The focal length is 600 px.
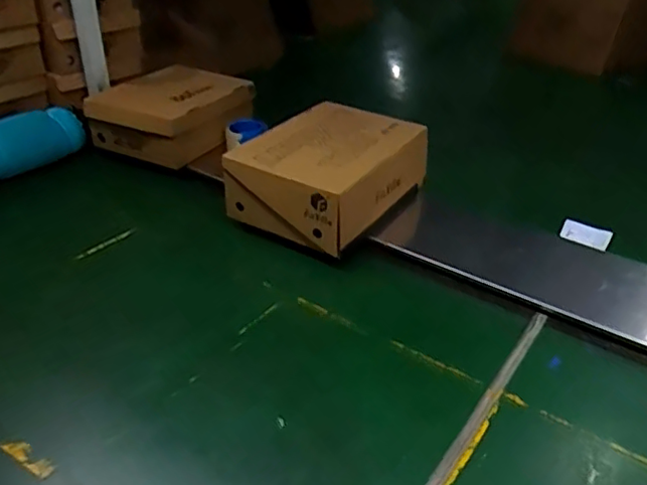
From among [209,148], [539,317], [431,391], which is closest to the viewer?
[431,391]

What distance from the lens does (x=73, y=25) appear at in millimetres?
1404

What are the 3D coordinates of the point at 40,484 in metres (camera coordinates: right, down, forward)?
(-0.337, 0.289, 0.745)

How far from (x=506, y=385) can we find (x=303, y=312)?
0.343m

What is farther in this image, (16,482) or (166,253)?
(166,253)

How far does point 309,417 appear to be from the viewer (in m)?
0.819

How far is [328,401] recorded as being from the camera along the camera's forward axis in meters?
0.843

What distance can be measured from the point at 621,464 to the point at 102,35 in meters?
1.316

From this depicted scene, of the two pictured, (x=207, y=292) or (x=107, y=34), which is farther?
(x=107, y=34)

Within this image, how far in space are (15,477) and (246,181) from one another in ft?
1.882

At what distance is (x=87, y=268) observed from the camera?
3.685ft

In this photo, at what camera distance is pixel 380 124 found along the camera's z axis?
4.115 feet

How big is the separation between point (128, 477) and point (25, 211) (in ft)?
2.058

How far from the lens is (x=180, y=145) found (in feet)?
4.428

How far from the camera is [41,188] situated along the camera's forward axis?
120.3 centimetres

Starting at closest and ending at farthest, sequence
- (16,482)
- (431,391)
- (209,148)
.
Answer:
(16,482) → (431,391) → (209,148)

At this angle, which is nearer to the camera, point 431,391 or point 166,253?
point 431,391

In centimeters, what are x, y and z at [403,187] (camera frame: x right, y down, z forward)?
(16.0, -10.9, 119.1)

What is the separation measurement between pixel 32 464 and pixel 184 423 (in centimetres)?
18.1

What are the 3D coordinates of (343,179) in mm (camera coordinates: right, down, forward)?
(36, -110, 1060)

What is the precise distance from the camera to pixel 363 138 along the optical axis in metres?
1.170

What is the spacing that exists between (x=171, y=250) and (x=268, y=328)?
30.4 centimetres

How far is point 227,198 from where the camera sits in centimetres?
117.8
